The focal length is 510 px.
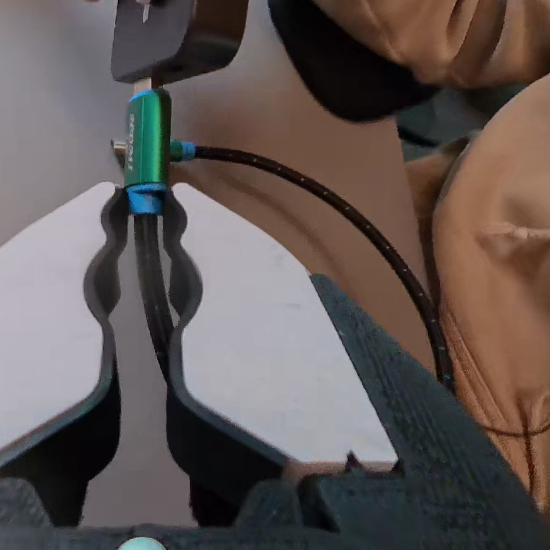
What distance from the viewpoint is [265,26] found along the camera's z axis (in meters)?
0.349

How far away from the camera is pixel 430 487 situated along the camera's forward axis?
0.233 feet

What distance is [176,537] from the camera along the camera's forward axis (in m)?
0.055

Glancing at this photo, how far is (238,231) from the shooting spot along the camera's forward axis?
10.8cm

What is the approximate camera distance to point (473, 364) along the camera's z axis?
0.365 meters

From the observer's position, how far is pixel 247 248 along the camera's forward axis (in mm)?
104

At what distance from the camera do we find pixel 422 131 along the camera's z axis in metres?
0.536

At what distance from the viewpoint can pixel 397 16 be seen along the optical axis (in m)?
0.344

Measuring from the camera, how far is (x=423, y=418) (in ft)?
0.260

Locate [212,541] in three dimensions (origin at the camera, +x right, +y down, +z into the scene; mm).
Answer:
(-7, 27, 55)
